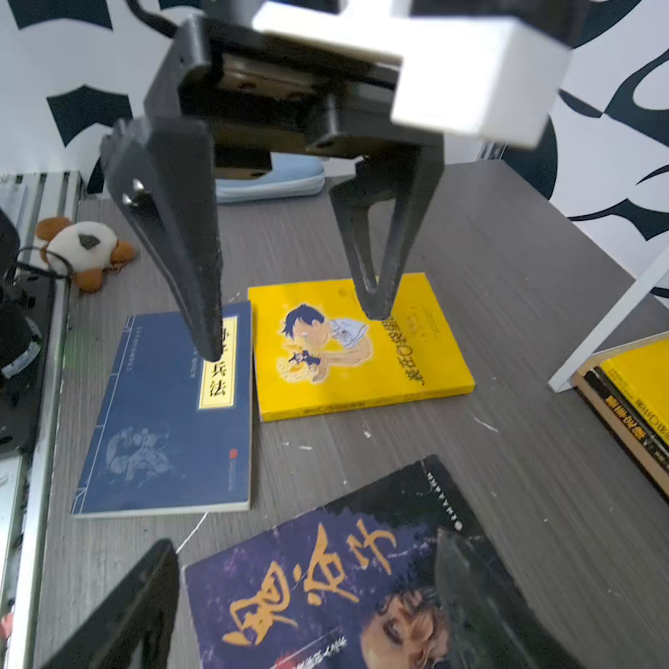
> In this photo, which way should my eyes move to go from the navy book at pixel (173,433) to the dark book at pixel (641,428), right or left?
right
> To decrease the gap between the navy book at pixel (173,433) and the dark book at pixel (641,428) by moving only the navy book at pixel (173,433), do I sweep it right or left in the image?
right
